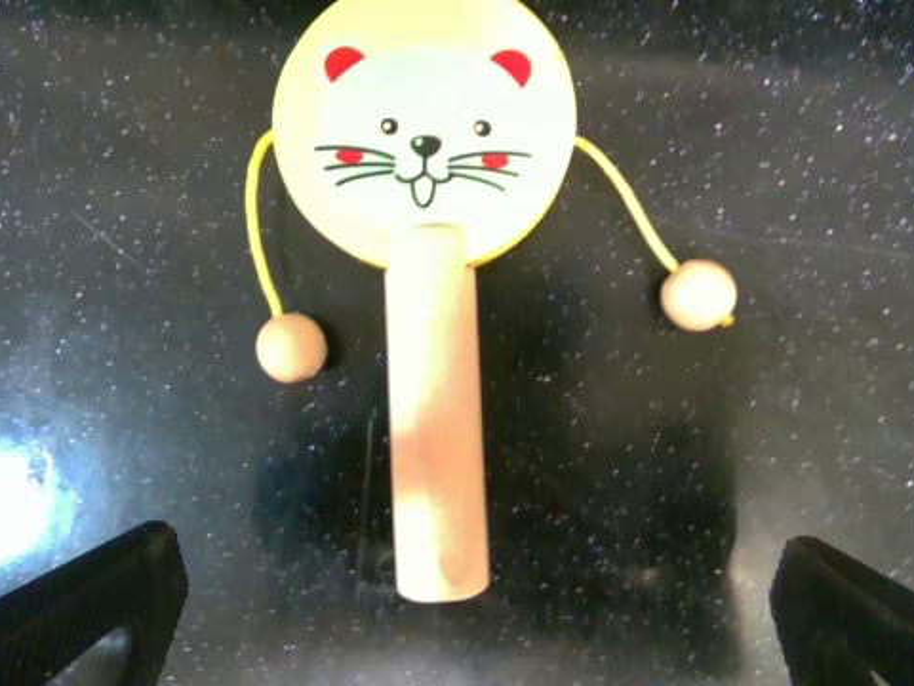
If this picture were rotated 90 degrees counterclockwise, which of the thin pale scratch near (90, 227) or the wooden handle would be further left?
The thin pale scratch.
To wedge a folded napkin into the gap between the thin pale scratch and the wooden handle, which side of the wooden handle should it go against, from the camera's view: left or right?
Left.
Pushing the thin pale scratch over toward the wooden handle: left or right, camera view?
Right.
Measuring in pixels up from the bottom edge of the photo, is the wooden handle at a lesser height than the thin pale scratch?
Yes.
